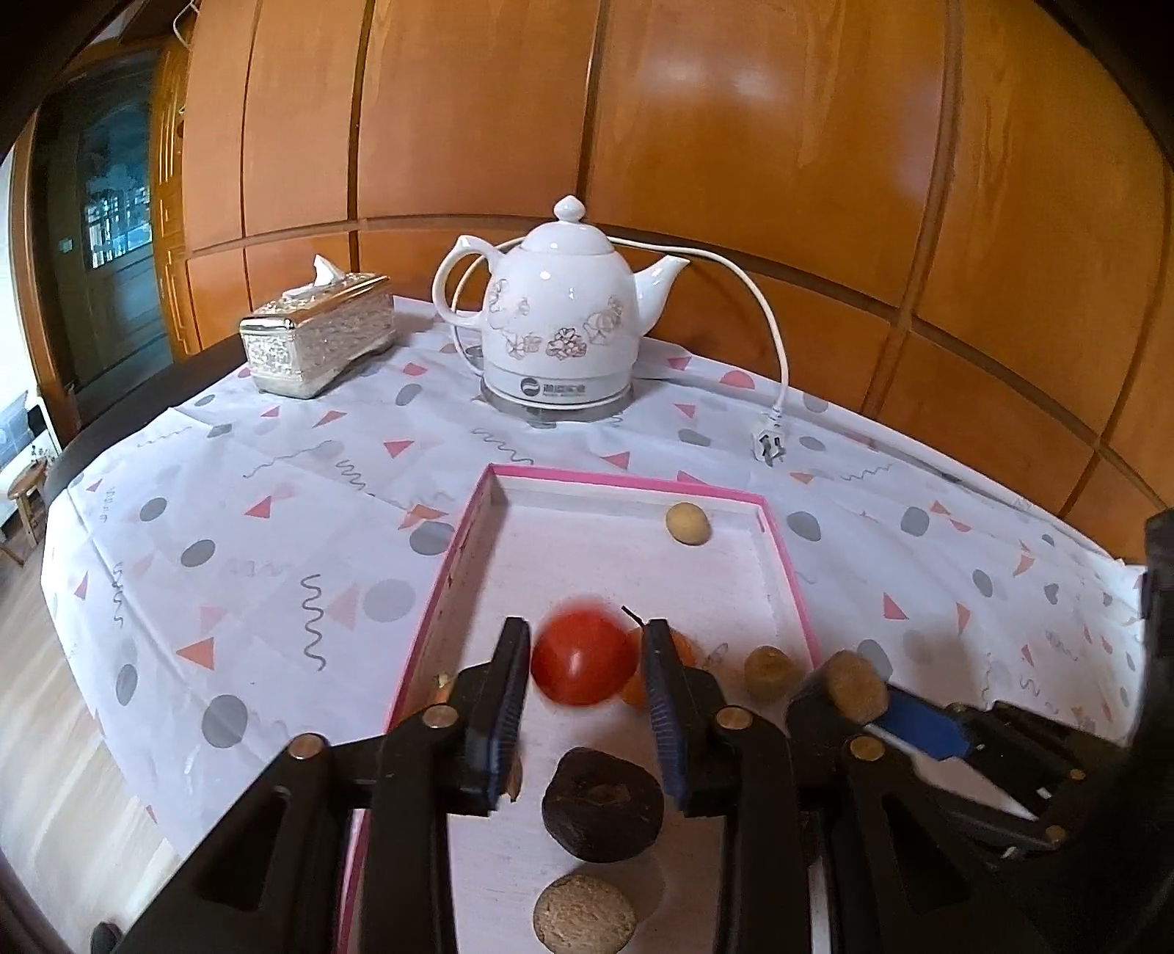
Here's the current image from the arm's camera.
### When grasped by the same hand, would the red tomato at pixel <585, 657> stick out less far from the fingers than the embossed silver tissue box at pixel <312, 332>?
yes

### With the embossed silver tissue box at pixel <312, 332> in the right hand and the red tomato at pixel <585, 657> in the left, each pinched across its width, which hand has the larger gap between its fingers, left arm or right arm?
right arm

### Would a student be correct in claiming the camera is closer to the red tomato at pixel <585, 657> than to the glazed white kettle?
yes

